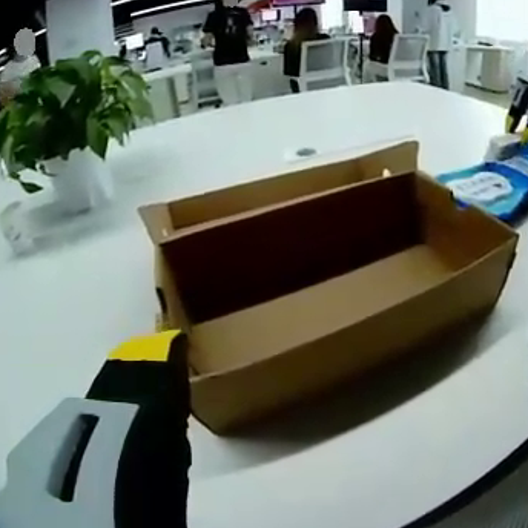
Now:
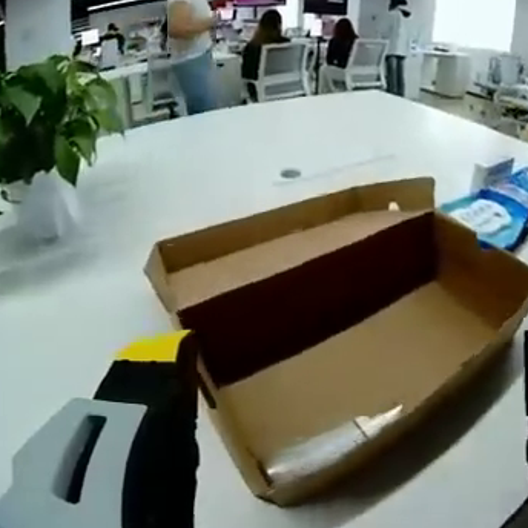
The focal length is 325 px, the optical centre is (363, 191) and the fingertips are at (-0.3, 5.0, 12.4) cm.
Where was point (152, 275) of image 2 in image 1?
[148, 218]
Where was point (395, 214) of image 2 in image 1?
[382, 176]
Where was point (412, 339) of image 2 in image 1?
[383, 284]
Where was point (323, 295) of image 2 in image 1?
[299, 243]
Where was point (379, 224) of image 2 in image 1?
[359, 182]
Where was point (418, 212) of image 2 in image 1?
[400, 172]
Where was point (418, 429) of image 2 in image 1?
[380, 368]
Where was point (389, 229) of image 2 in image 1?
[366, 185]
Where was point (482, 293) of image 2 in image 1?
[459, 252]
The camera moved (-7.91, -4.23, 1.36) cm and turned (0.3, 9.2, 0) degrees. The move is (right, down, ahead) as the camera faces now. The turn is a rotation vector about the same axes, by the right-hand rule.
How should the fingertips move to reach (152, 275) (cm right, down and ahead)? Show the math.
In image 1: (148, 218)
Lens distortion: too large to triangulate
Estimated depth ≈ 21.1 cm
Right of the camera ≈ -16.6 cm
Down from the camera ≈ 6.6 cm
From the fingertips = (right, down, depth) − fingertips = (-16.6, 6.6, 21.1) − (-0.3, 5.0, 12.4) = (-16.3, 1.6, 8.7) cm
Between the fingers? no
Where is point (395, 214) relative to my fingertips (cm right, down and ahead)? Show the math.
In image 1: (382, 176)
Lens distortion: small
Corrected for the turn = (382, 176) rotated by (-0.3, -9.2, 0) degrees = (330, 178)
Parallax in x = 330 − 395 = -65 px
Pixels from centre = 330 − 363 = -33 px
Depth = (focal length × move right − pixels from centre × move ahead) / parallax = (325 × (-7.91) − (-33) × 1.36) / (-65) = (-2570.75 − (-44.88)) / (-65) = -2525.87 / (-65) = 38.9 cm
Right of the camera = (x − centre x) × depth / focal length = (395 − 363) × 38.9 / 325 = 3.8 cm
Down from the camera = (y − centre y) × depth / focal length = (214 − 191) × 38.9 / 325 = 2.8 cm
From the fingertips = (right, down, depth) − fingertips = (3.8, 2.8, 38.9) − (-0.3, 5.0, 12.4) = (4.1, -2.2, 26.5) cm
Between the fingers? no
